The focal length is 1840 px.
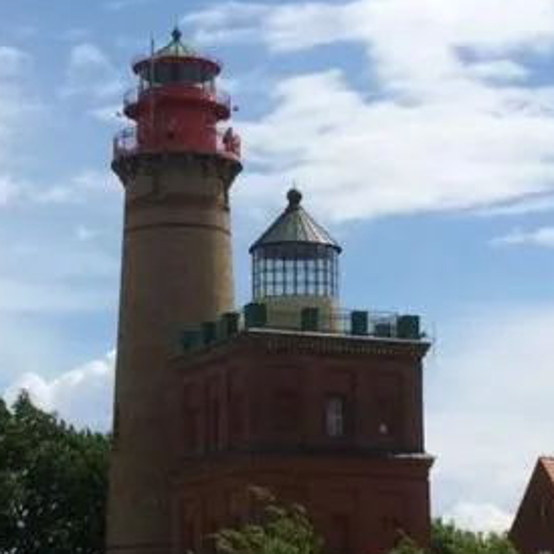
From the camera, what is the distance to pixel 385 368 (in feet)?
220

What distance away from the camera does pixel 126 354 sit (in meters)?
70.7

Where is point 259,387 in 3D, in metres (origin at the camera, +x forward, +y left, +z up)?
(64.84, 0.61, -3.88)

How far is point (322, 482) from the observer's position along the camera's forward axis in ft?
213

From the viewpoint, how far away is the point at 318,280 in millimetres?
69422

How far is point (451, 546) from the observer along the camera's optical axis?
50341 millimetres

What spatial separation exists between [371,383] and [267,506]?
7.22 metres

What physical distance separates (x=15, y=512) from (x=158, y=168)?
15.5 meters

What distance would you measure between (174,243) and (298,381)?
8.08 metres

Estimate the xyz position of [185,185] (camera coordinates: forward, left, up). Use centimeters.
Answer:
(6986, 349, 349)

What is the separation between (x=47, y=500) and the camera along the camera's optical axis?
75328mm

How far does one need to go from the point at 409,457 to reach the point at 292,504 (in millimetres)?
5383

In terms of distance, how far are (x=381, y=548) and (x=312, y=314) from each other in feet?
28.5

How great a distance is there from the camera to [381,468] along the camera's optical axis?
216ft

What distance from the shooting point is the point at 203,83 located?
71347 millimetres

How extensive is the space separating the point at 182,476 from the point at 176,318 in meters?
6.31

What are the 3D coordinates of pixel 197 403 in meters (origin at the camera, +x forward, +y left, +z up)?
(68.30, 2.96, -4.68)

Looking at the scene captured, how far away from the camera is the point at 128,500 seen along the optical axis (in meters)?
70.1
